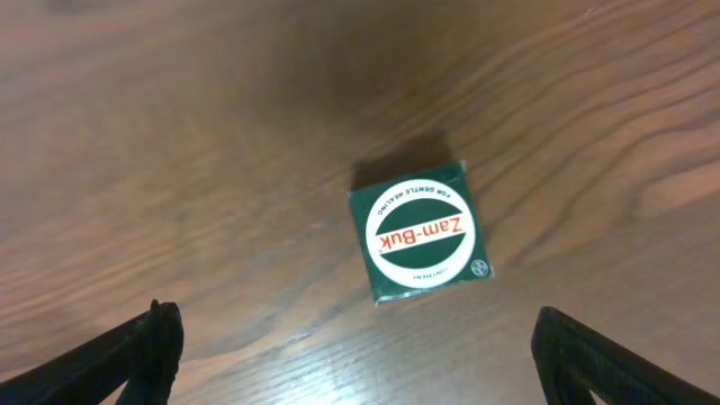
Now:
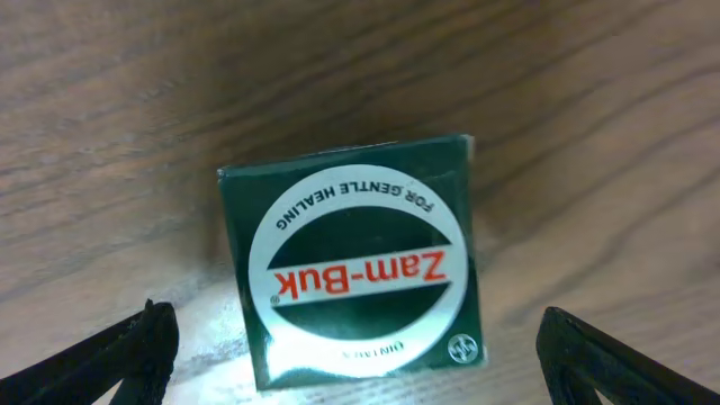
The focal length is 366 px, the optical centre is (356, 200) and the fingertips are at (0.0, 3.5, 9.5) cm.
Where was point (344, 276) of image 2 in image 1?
[412, 235]
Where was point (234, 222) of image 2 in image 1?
[356, 215]
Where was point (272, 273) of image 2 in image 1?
[378, 237]
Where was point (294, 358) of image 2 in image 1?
[391, 281]
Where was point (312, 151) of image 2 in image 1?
[389, 178]
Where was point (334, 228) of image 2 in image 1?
[405, 211]
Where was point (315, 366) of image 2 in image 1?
[403, 284]
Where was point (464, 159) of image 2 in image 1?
[461, 171]
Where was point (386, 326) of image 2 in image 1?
[436, 259]
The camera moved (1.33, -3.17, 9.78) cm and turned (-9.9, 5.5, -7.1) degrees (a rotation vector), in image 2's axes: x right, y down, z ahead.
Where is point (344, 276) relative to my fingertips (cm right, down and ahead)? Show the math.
In image 1: (412, 235)
Lens distortion: small
With the camera's turn undone = (412, 235) rotated by (9.9, -5.5, 7.1) degrees = (376, 176)
Parallax in y = 176 - 276 = -100 px
Pixels from centre = 176 - 200 = -24 px
Depth = (focal length × move down - pixels from centre × move ahead) / parallax = (366 × (-3.17) - (-24) × 9.78) / (-100) = (-1160.22 - (-234.72)) / (-100) = -925.5 / (-100) = 9.3 cm
Right of the camera = (x - centre x) × depth / focal length = (344 - 356) × 9.3 / 366 = -0.3 cm
Down from the camera = (y - centre y) × depth / focal length = (276 - 200) × 9.3 / 366 = 1.9 cm
From the fingertips = (right, down, depth) - fingertips = (-0.3, 1.9, 9.3) - (0.0, 3.5, 9.5) = (-0.3, -1.6, -0.2) cm
Between the fingers? maybe
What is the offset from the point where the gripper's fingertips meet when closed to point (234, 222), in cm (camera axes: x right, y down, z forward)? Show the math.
In image 1: (356, 215)
Lens distortion: small
With the camera's turn undone = (356, 215) rotated by (9.9, -5.5, 7.1) degrees = (323, 149)
Parallax in x = 323 - 234 = 89 px
Pixels from centre = 323 - 356 = -33 px
Depth = (focal length × move right - pixels from centre × move ahead) / parallax = (366 × 1.33 - (-33) × 9.78) / 89 = (486.78 - (-322.74)) / 89 = 809.52 / 89 = 9.1 cm
Right of the camera = (x - centre x) × depth / focal length = (234 - 356) × 9.1 / 366 = -3.0 cm
Down from the camera = (y - centre y) × depth / focal length = (222 - 200) × 9.1 / 366 = 0.5 cm
From the fingertips = (right, down, depth) - fingertips = (-3.0, 0.5, 9.1) - (0.0, 3.5, 9.5) = (-3.0, -3.0, -0.4) cm
Between the fingers? no
